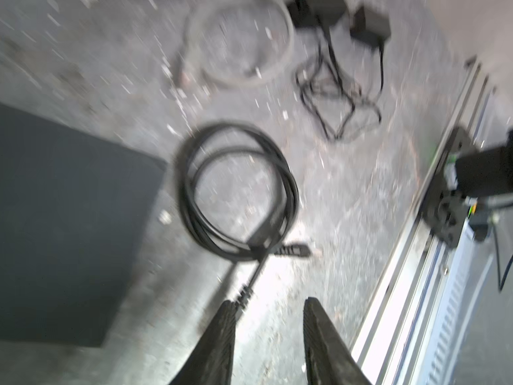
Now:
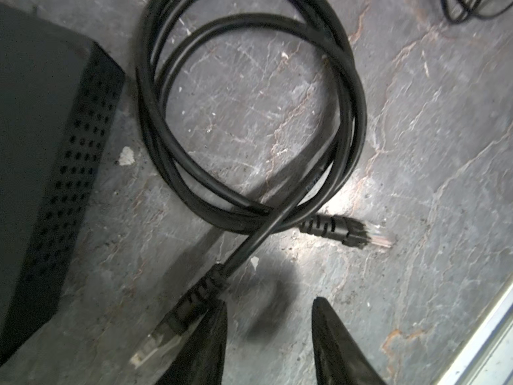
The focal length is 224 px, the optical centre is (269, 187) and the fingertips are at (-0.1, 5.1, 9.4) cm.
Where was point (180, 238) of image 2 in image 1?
[196, 265]
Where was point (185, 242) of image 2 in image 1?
[199, 267]
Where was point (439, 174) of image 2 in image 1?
[336, 217]
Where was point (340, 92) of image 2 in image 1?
[283, 179]
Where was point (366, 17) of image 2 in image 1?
[290, 138]
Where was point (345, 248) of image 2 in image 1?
[292, 264]
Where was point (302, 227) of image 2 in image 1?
[276, 253]
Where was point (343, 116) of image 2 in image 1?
[287, 192]
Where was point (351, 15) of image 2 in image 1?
[282, 137]
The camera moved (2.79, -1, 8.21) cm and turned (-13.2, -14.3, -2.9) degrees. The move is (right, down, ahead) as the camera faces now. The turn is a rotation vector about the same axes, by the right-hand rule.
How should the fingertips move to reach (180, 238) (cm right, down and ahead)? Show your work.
Match in image 1: (196, 265)
Lens distortion: small
With the camera's turn undone = (196, 265) rotated by (13.2, 14.3, 2.9) degrees = (254, 206)
Disparity in x = 254 − 180 = 74 px
Pixels from centre = 254 − 269 = -15 px
Depth = (focal length × move right − pixels from centre × move ahead) ÷ disparity = (224 × 2.79 − (-15) × 8.21) ÷ 74 = (624.96 − (-123.15)) ÷ 74 = 748.11 ÷ 74 = 10.1 cm
Right of the camera = (x − centre x) × depth ÷ focal length = (180 − 269) × 10.1 ÷ 224 = -4.0 cm
Down from the camera = (y − centre y) × depth ÷ focal length = (238 − 187) × 10.1 ÷ 224 = 2.3 cm
Offset = (right, down, depth) − fingertips = (-4.0, 2.3, 10.1) − (-0.1, 5.1, 9.4) = (-3.9, -2.8, 0.7) cm
Is that point where the fingertips would close? no
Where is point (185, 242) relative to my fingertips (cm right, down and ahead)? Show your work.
Match in image 1: (199, 267)
Lens distortion: small
With the camera's turn undone = (199, 267) rotated by (13.2, 14.3, 2.9) degrees = (257, 208)
Disparity in x = 257 − 185 = 72 px
Pixels from centre = 257 − 269 = -12 px
Depth = (focal length × move right − pixels from centre × move ahead) ÷ disparity = (224 × 2.79 − (-12) × 8.21) ÷ 72 = (624.96 − (-98.52)) ÷ 72 = 723.48 ÷ 72 = 10.0 cm
Right of the camera ≈ -3.8 cm
Down from the camera ≈ 2.3 cm
Offset = (right, down, depth) − fingertips = (-3.8, 2.3, 10.0) − (-0.1, 5.1, 9.4) = (-3.7, -2.8, 0.6) cm
Is that point where the fingertips would close? no
